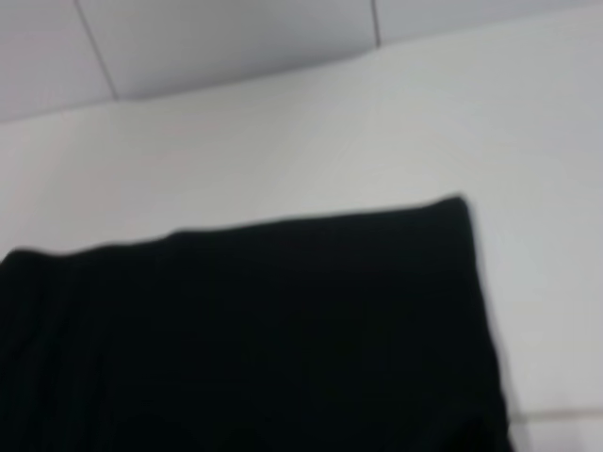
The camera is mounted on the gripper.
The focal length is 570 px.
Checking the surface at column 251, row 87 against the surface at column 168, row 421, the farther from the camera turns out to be the surface at column 251, row 87.
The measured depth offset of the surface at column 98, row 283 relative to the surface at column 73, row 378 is 3.4 in.
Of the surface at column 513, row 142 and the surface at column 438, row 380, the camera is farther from the surface at column 513, row 142.
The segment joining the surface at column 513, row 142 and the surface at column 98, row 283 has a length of 15.1 in.
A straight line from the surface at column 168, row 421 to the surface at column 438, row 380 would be 6.4 in long.
